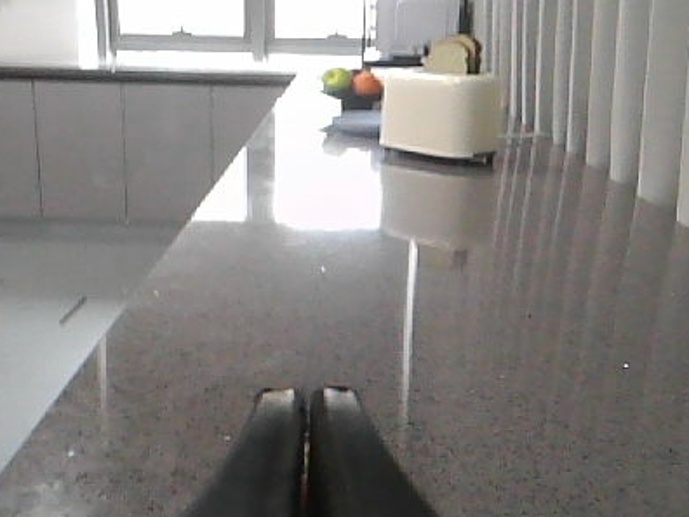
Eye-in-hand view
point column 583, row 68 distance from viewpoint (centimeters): 175
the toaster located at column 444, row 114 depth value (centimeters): 156
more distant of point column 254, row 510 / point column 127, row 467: point column 127, row 467
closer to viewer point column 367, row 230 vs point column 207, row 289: point column 207, row 289
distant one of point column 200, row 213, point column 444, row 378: point column 200, row 213
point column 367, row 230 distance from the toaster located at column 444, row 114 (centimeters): 53
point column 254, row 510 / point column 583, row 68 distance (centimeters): 178
